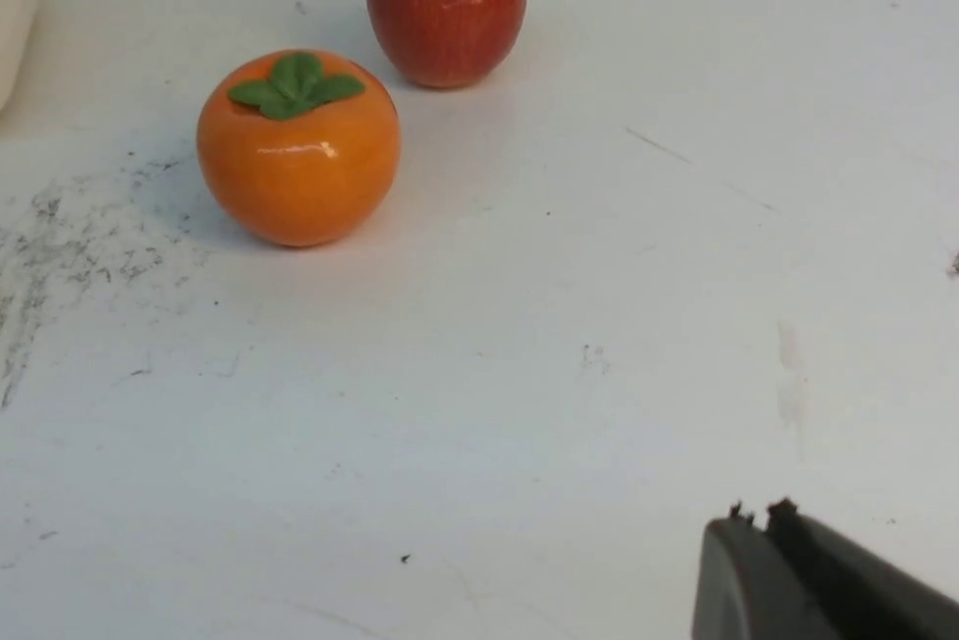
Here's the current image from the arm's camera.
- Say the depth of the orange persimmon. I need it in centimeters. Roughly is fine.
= 33
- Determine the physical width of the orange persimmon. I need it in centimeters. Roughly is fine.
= 8
